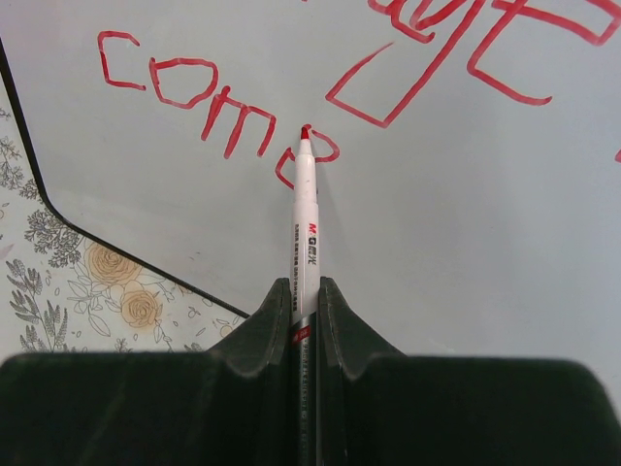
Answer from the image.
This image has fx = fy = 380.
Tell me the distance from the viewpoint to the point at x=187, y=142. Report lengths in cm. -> about 18 cm
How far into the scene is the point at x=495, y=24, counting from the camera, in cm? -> about 11 cm
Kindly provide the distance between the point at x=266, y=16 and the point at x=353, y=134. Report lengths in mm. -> about 51 mm
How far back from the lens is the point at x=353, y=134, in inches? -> about 6 in
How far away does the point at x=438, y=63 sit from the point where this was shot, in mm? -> about 119 mm
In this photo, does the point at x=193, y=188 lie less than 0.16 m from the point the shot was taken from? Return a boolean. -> false
